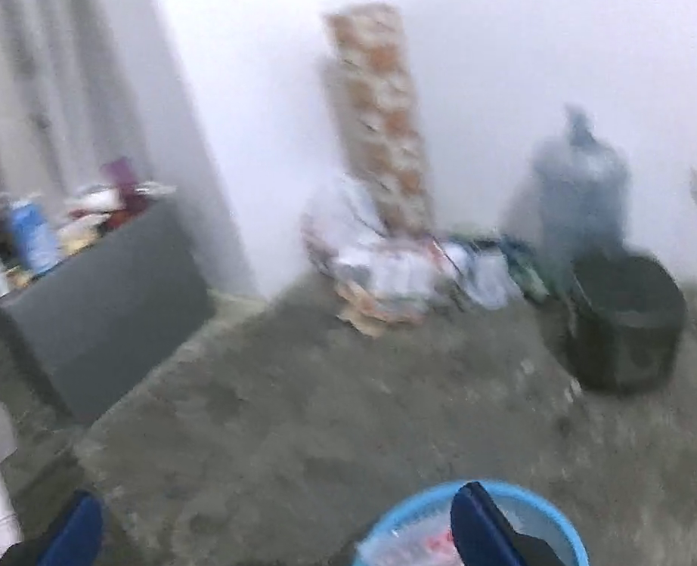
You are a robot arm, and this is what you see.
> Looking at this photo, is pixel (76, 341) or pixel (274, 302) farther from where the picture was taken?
pixel (274, 302)
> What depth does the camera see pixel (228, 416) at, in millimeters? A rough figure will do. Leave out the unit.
990
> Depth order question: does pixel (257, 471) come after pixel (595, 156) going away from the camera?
No.
